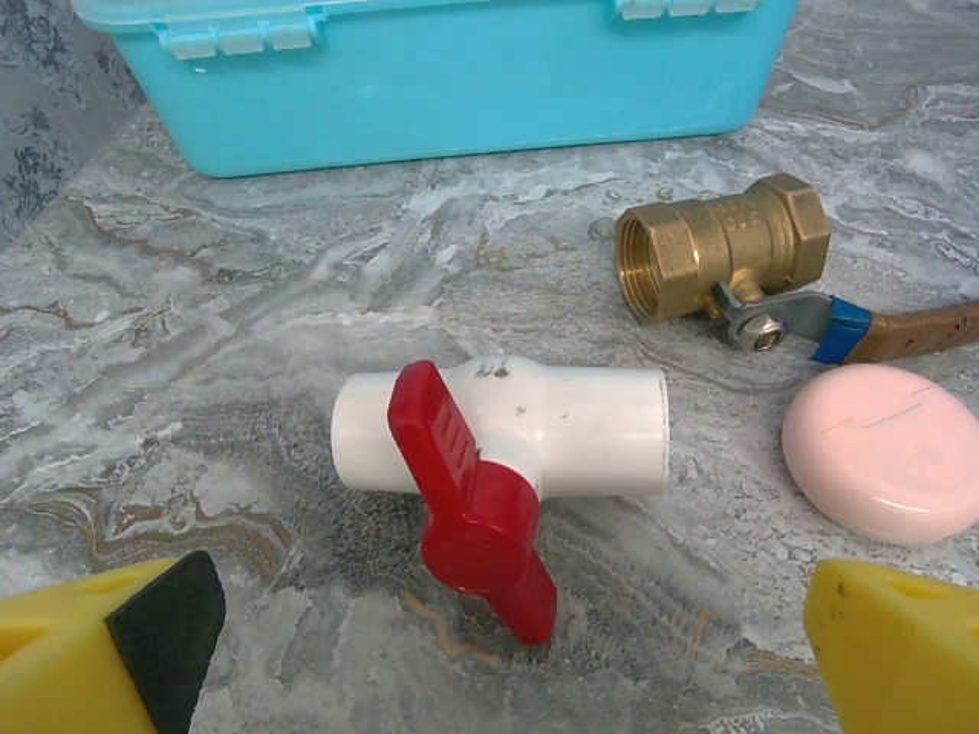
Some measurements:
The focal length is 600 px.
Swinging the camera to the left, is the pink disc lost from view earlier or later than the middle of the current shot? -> Earlier
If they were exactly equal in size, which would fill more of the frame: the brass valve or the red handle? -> The red handle
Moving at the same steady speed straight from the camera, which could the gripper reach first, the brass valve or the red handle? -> The red handle
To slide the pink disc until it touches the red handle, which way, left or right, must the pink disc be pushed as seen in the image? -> Left
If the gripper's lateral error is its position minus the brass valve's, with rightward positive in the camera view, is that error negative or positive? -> Negative
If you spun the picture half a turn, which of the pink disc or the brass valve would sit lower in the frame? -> The brass valve
